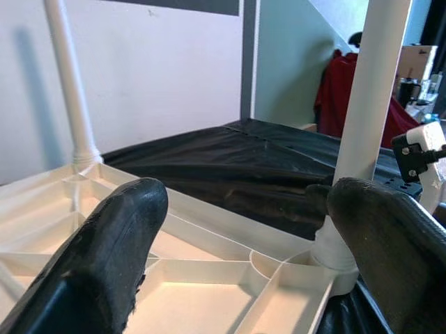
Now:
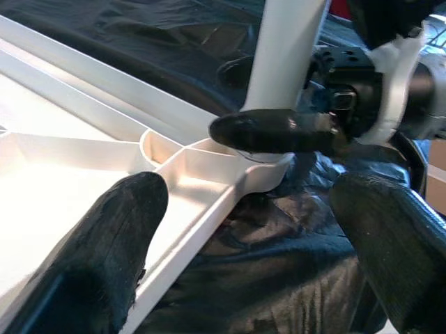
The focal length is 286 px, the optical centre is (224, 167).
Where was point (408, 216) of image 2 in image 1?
on the gripper
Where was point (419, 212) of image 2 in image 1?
on the gripper
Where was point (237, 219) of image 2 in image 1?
[335, 319]
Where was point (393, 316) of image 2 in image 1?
on the gripper
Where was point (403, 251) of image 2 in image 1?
on the gripper
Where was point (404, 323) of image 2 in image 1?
on the gripper
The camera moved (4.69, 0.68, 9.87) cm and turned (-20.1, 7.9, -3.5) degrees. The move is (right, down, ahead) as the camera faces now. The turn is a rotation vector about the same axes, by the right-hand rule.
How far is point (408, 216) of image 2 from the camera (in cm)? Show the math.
Match in image 1: it moves with the camera, so can't triangulate
Depth ~ 6.7 cm
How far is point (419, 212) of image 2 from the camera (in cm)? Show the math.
Match in image 1: it moves with the camera, so can't triangulate
Depth ~ 6.6 cm
